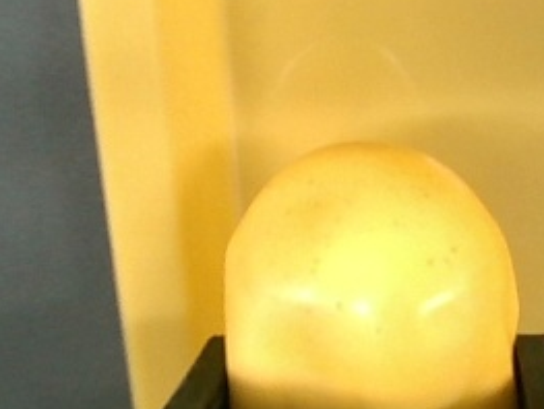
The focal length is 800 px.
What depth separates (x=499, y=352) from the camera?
0.138m

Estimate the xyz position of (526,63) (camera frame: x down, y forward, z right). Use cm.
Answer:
(-3.4, 18.8, 6.2)

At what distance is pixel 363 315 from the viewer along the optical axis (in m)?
0.132

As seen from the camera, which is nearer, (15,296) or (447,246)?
(447,246)

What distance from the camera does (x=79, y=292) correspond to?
0.720 feet

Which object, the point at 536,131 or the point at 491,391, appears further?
the point at 536,131

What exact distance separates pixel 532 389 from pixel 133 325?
0.297ft

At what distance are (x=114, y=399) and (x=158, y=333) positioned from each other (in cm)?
5.1

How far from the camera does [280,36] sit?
7.35 inches

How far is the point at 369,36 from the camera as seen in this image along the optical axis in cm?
18.7

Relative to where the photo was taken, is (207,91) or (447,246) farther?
(207,91)

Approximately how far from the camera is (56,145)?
0.205 meters

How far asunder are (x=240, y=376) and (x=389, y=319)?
0.100 feet

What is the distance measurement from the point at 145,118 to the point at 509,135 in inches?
3.47

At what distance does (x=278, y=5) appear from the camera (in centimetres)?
18.4

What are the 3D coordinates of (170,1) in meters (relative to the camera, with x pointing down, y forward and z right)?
(-0.041, 0.166, -0.020)

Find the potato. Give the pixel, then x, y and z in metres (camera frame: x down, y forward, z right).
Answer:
(373, 329), at (0.020, 0.131, 0.017)

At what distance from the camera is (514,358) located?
0.481 feet
